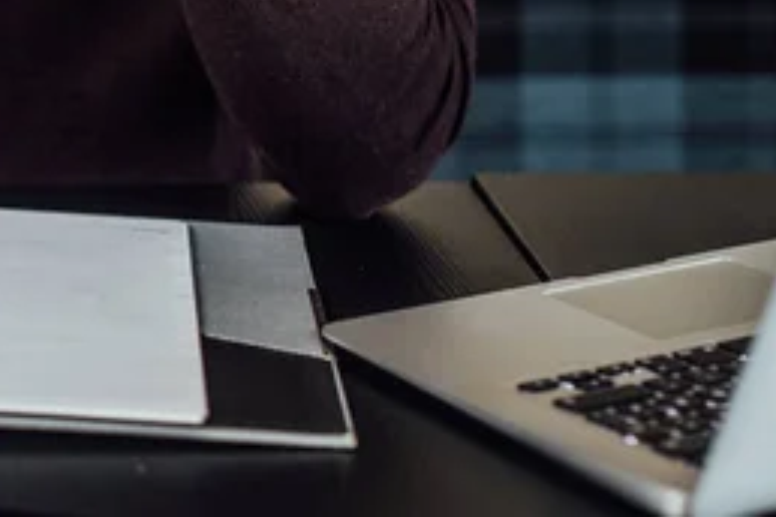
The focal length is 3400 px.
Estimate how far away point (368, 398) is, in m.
1.19
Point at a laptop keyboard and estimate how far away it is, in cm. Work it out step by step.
Position in the image: (654, 398)
Opposite edges: (524, 392), (732, 392)
Size in pixels = 732 − 524 = 208 px
True size ≈ 7.0 cm
Depth = focal length × true size / size in pixels = 3400 × 7.0 / 208 = 114.4 cm
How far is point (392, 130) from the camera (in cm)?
143.9
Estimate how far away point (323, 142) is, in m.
1.42
